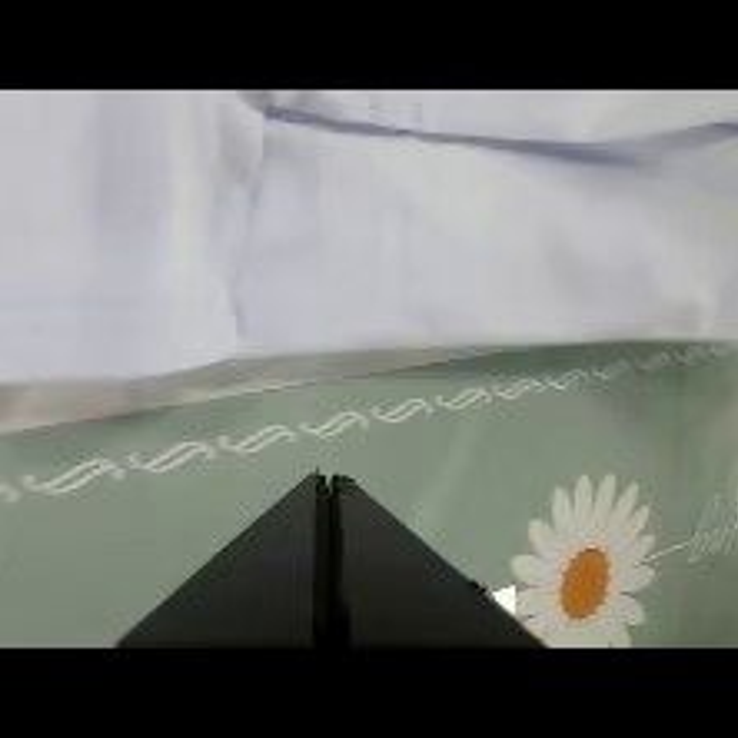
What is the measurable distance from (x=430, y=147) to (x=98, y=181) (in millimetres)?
142

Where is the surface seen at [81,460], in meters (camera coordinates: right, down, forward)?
(-0.098, 0.031, 0.268)

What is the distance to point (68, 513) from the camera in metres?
0.27

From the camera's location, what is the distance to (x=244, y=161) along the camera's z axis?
29.1 cm

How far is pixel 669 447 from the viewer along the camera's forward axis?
46.6cm

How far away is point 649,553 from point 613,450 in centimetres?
7.5

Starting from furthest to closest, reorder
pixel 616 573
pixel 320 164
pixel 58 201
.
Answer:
pixel 616 573 → pixel 320 164 → pixel 58 201

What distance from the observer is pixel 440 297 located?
0.35m

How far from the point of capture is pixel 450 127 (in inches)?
13.56

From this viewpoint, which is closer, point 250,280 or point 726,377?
point 250,280

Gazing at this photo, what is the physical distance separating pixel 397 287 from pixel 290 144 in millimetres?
75

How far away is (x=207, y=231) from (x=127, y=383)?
0.06 metres

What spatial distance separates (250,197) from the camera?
0.29m

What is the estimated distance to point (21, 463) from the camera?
0.26m

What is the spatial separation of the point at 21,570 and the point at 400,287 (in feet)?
0.60

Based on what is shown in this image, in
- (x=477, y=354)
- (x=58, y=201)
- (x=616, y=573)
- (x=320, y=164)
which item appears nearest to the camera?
(x=58, y=201)

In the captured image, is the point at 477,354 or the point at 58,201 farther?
the point at 477,354

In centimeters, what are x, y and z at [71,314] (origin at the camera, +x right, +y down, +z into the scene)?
(-9.8, -1.8, 26.1)

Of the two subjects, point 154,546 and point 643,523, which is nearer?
point 154,546

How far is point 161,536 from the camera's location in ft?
0.94

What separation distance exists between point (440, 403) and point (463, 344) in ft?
0.10

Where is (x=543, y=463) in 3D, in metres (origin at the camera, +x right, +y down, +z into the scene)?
(0.088, 0.048, 0.405)

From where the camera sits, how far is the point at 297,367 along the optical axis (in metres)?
0.31
